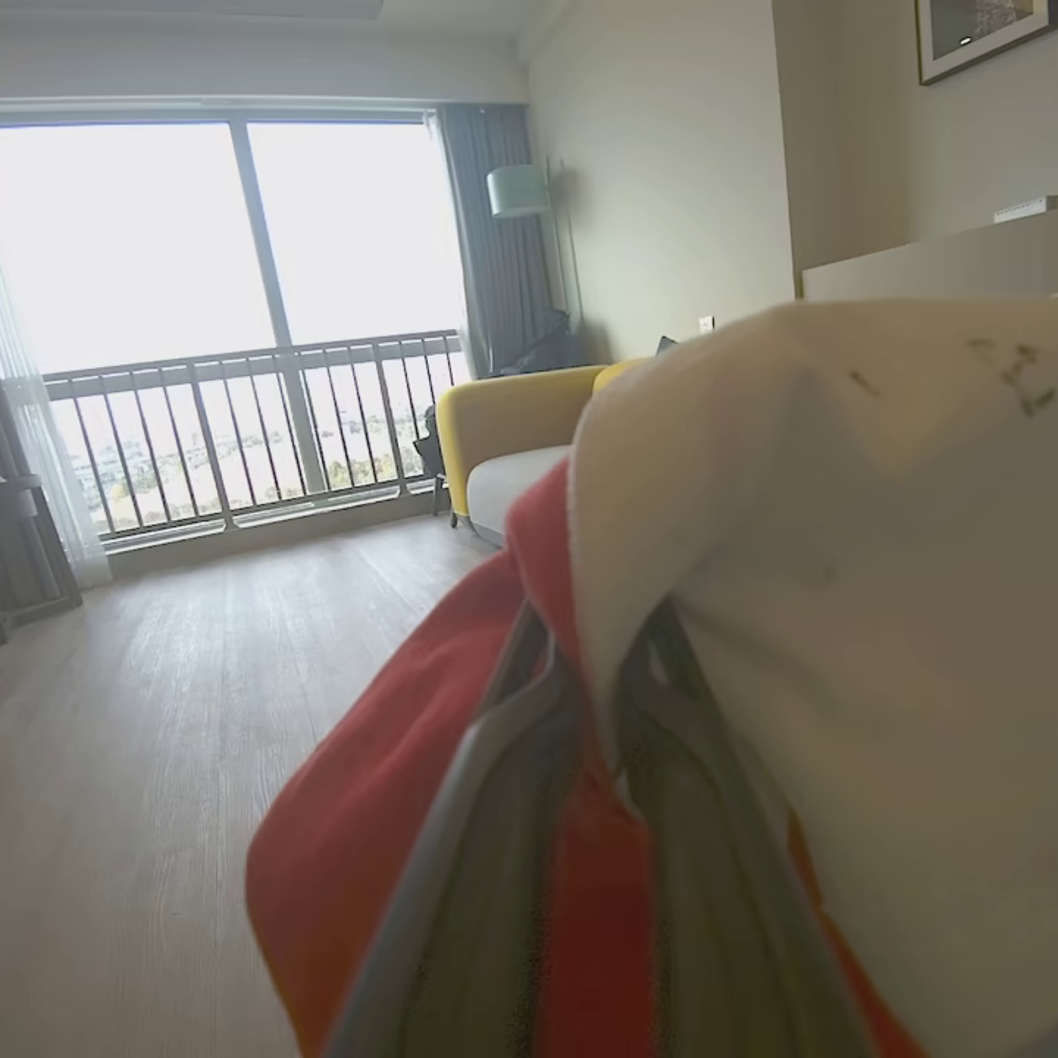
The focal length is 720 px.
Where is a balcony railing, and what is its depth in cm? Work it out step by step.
Location: (215, 438)
Edges: (253, 351), (273, 513)
Size in the image = √((273 − 253)² + (513 − 351)²) = 163 px
Real size ≈ 69.2 cm
Distance = focal length × real size / size in the image = 720 × 69.2 / 163 = 305.7 cm
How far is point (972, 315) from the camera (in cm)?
8.8
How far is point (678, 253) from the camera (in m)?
2.399
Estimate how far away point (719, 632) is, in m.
0.084
